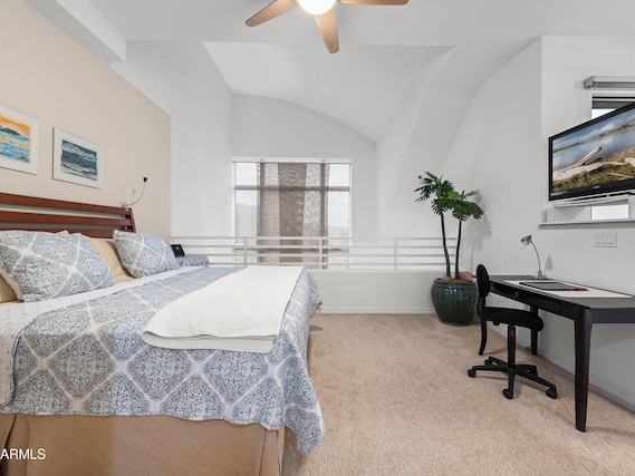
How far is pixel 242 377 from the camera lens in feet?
4.11

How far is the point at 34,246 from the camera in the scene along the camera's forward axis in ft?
5.85

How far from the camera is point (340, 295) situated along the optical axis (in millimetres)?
4261

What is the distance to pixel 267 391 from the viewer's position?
1.25 meters

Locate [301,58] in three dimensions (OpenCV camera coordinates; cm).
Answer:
(-24, -275, 505)

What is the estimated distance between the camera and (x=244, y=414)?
124 centimetres

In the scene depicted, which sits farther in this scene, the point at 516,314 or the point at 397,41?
the point at 397,41

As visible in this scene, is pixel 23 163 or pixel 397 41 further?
pixel 397 41

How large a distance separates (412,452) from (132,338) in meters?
1.36

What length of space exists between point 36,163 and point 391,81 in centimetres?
426

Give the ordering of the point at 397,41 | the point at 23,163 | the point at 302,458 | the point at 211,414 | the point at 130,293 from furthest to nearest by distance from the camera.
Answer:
the point at 397,41, the point at 23,163, the point at 130,293, the point at 302,458, the point at 211,414

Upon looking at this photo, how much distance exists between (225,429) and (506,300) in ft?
10.1

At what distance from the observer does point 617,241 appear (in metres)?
2.10

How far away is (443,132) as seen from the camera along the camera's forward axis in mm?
4613

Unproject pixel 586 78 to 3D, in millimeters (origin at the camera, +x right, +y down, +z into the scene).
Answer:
(2310, -1370, 2792)

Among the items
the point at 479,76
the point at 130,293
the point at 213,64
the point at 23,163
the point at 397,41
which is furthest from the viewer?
the point at 213,64

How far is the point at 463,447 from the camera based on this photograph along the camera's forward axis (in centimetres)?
160

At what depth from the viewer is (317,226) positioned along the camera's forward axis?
7341 millimetres

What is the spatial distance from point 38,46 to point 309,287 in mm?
2564

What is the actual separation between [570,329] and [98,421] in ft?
9.83

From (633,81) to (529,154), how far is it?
0.95 metres

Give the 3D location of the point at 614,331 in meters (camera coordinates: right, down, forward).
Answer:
(1.95, 0.61, 2.13)

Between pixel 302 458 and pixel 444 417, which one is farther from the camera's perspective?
pixel 444 417
